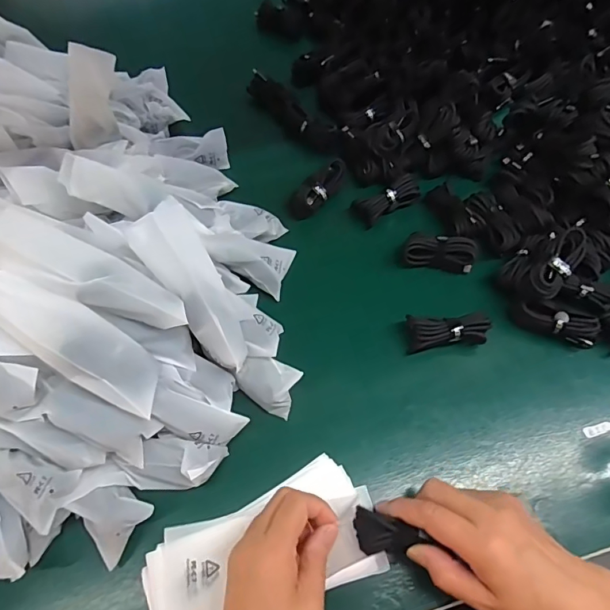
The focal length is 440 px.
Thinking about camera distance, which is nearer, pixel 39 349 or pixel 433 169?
pixel 39 349

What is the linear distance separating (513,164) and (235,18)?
0.503 m

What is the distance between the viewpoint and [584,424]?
0.397m

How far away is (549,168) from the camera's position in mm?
491

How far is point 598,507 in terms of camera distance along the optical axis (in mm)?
369

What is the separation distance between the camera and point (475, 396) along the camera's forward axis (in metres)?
0.413

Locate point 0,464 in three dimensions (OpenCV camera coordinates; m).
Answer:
(-0.237, 0.124, 0.343)

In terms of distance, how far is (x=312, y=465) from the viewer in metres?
0.381

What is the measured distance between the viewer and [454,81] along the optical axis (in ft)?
1.819

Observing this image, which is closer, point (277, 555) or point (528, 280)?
point (277, 555)

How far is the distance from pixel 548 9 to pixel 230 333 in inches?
24.53

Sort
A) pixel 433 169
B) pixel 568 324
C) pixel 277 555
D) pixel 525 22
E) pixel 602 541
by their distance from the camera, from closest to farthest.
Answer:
pixel 277 555
pixel 602 541
pixel 568 324
pixel 433 169
pixel 525 22

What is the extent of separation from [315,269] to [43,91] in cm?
36.9

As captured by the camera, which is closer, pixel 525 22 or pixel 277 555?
pixel 277 555

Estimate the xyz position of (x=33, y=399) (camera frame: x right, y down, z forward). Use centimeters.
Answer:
(-21.2, 7.3, 34.3)

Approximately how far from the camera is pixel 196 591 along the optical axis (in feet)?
1.103

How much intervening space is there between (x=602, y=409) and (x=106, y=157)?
0.539m

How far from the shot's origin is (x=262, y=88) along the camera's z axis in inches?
23.27

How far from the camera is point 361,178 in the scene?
1.750 feet

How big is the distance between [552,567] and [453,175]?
1.356 ft

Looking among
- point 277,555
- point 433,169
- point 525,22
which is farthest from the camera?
point 525,22

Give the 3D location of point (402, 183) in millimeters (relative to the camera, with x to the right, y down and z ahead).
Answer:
(111, -138, 500)

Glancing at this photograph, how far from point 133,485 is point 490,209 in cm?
44.1
